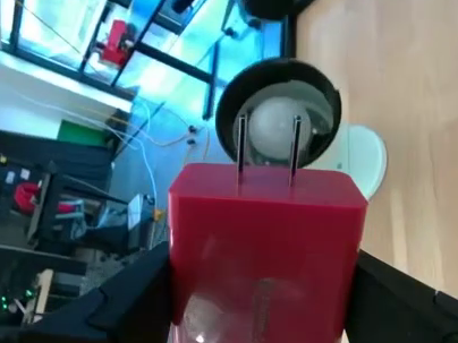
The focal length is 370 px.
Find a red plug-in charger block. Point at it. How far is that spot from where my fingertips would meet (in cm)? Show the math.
Where the fingertips would meet: pixel (252, 259), depth ~ 11.0 cm
Red plug-in charger block: pixel (266, 234), depth ~ 8.7 cm
Forward = object depth - fingertip depth = 8.7 - 11.0 = -2.3 cm
Right of the fingertips ~ 0.1 cm
Down from the fingertips ~ -1.0 cm
Total distance = sqrt(forward**2 + right**2 + down**2) = sqrt((-2.3)**2 + 0.1**2 + (-1.0)**2) = 2.5 cm
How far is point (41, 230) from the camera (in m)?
3.093
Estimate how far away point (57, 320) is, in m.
0.060
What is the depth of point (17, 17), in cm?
389.4
